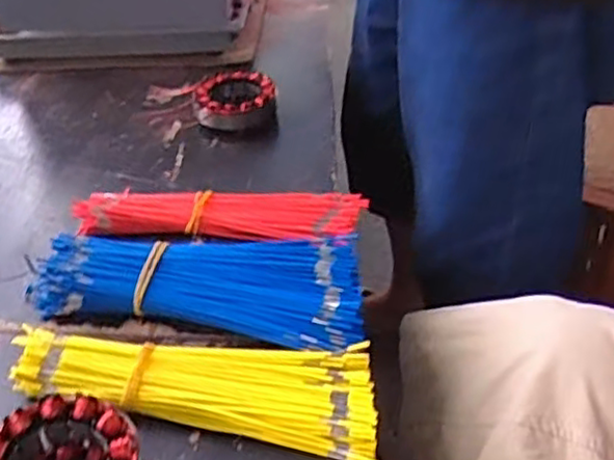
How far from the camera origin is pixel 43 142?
0.725 m

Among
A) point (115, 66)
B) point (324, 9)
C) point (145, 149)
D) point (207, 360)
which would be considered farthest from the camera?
point (324, 9)

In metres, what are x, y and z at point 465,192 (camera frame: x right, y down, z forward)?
(0.129, -0.032, 0.611)

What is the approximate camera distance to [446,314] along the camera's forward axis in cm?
59.6

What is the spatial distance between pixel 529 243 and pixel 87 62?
55.7 cm

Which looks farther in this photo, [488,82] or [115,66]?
[115,66]

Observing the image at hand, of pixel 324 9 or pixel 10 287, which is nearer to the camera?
pixel 10 287

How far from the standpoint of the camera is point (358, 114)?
0.839m

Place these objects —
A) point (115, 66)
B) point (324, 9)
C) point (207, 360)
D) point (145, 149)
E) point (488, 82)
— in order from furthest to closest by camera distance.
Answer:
1. point (324, 9)
2. point (115, 66)
3. point (145, 149)
4. point (488, 82)
5. point (207, 360)

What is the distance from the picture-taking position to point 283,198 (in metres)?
0.609

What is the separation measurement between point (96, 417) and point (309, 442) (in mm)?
130

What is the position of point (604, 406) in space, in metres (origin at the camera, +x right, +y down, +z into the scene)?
(0.182, 0.109, 0.475)

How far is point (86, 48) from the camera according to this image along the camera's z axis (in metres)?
0.851

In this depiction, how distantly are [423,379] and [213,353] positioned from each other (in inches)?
7.73

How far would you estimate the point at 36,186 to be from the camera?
0.673 m

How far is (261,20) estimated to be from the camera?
938 millimetres

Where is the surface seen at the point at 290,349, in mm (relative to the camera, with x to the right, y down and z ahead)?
(-13, 81, 493)

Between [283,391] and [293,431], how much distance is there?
1.05 inches

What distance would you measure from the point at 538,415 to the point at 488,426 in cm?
4.9

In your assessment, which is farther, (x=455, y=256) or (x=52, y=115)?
(x=52, y=115)

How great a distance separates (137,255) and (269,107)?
0.275 m

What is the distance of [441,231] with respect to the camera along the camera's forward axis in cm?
64.8

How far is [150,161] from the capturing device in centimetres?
70.4
